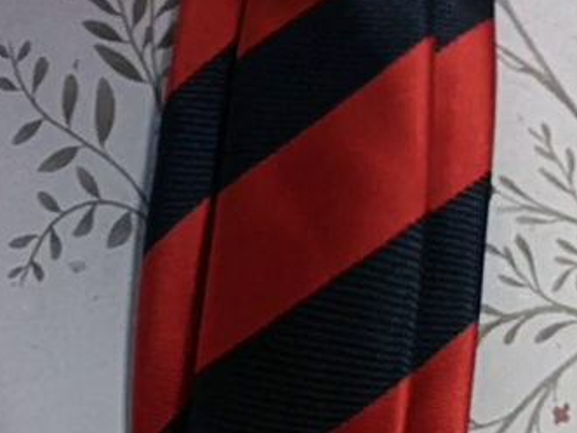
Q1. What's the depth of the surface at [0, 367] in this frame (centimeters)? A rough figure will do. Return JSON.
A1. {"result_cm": 10}

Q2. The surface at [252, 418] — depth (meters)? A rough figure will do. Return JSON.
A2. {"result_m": 0.09}

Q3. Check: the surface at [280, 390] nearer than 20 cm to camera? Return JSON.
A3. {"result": true}

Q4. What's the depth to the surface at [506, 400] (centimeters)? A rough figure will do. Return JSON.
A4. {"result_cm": 10}

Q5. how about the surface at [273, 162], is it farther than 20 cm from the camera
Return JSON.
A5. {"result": false}

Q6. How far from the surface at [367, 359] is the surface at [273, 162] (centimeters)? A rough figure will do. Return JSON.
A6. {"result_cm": 4}

